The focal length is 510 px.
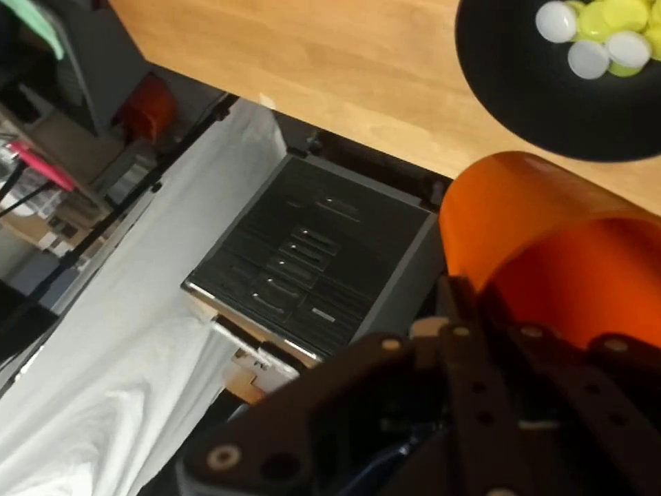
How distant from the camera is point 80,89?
2.232 meters

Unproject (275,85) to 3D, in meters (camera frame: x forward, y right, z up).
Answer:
(0.663, -0.070, 0.211)

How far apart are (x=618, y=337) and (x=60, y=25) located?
205.7cm

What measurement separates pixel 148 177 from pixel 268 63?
2.872 ft

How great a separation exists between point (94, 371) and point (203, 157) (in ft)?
3.165

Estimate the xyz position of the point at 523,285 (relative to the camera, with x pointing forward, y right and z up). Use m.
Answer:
(0.220, 0.087, -0.017)

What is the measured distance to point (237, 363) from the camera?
2.224 metres

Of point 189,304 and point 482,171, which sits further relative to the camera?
point 189,304

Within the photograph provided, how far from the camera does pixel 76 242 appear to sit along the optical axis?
2.758m

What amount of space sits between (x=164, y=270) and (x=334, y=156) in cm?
85.3

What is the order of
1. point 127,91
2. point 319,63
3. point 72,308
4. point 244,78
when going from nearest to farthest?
point 319,63 → point 244,78 → point 72,308 → point 127,91

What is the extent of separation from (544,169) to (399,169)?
6.250 ft

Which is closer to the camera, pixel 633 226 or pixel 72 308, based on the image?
pixel 633 226

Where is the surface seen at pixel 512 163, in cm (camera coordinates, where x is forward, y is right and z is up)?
(19.7, 7.3, 3.4)

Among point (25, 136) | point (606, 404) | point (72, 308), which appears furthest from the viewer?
point (25, 136)

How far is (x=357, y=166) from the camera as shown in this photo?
6.951 ft

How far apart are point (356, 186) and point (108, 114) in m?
1.318

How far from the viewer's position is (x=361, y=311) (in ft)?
5.614

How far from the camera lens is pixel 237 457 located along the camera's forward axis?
8.6 cm

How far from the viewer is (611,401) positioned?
89 millimetres

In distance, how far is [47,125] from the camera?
3.119 metres

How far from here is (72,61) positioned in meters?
1.982
